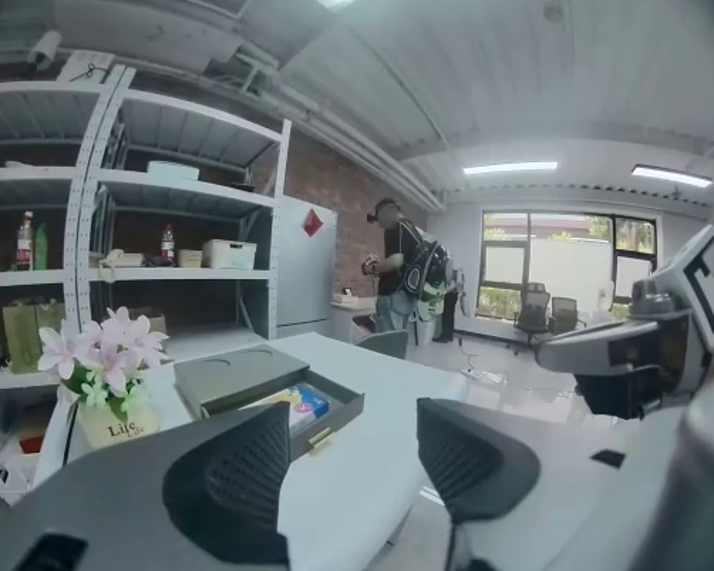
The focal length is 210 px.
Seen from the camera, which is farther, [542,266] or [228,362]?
[542,266]

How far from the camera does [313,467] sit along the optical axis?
0.218 meters

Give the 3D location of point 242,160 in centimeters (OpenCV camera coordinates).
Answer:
(-84.1, -95.1, 136.9)

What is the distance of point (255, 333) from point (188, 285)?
2.134 ft

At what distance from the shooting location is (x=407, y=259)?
4.867 feet

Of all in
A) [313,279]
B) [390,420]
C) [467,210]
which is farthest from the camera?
[467,210]

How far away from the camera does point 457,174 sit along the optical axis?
329.4 cm

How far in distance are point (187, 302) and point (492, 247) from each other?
184.88 inches

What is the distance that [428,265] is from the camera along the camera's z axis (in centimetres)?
138.4

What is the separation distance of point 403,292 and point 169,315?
1.697 metres

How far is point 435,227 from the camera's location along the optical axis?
4.333 meters

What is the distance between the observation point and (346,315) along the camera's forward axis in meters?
1.990

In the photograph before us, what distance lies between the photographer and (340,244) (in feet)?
8.319

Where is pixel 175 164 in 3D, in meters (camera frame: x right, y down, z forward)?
(-0.822, -0.575, 0.734)

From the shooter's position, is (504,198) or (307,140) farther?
(504,198)

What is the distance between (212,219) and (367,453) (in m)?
1.713

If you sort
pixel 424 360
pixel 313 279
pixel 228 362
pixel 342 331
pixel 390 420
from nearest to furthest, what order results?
1. pixel 390 420
2. pixel 228 362
3. pixel 313 279
4. pixel 342 331
5. pixel 424 360

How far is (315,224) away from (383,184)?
82.54 inches

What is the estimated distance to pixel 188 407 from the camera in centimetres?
28.3

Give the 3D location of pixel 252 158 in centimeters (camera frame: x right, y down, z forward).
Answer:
(-75.4, -94.3, 136.2)

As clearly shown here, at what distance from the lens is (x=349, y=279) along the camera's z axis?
2.717 metres

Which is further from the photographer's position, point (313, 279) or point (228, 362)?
point (313, 279)

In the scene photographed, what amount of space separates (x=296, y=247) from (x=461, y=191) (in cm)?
394.2
